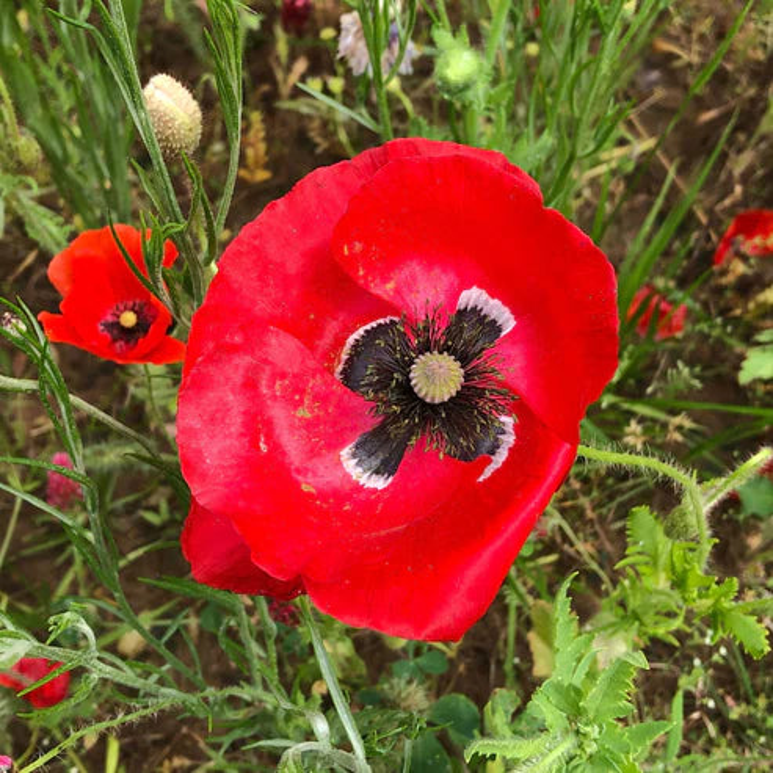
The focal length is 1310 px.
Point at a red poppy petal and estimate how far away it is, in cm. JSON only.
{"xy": [304, 262], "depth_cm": 24.1}
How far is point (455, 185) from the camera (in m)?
0.228
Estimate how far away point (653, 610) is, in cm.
27.3
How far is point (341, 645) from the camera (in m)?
0.315
